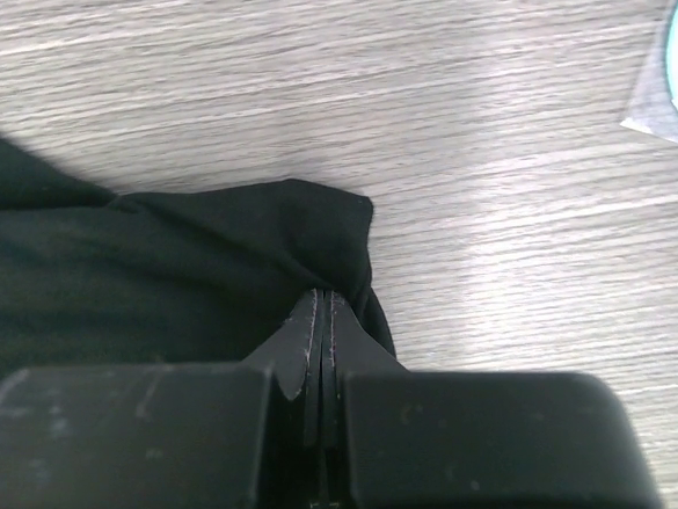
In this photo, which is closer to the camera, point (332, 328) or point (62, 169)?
point (332, 328)

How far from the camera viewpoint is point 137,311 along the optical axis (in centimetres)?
15.3

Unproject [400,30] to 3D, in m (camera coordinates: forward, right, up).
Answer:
(0.140, 0.019, 0.069)

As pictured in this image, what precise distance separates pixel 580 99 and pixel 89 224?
161mm

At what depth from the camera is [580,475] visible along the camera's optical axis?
0.101ft

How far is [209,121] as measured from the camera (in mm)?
144

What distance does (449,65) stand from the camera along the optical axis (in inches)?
5.56

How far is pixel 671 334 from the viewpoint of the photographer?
0.506 feet

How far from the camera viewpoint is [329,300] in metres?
0.14

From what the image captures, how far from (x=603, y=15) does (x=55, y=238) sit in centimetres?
18.7

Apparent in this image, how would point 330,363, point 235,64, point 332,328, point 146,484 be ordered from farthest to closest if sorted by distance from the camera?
point 235,64
point 332,328
point 330,363
point 146,484

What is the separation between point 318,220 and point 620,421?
11.8 centimetres

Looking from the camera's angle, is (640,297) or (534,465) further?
(640,297)

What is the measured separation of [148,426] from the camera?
0.106 ft

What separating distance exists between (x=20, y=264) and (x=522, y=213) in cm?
16.6

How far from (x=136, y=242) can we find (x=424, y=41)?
0.11 meters

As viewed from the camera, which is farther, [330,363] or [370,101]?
[370,101]

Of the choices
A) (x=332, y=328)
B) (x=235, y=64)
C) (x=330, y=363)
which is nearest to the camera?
(x=330, y=363)

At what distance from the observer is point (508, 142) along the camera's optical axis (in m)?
0.14

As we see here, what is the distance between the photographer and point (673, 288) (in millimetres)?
152

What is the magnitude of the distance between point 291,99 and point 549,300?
0.11 m

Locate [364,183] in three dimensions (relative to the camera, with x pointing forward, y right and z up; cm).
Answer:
(14.7, 0.8, 2.3)

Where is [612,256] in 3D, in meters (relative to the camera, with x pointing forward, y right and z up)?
(0.150, 0.091, -0.001)
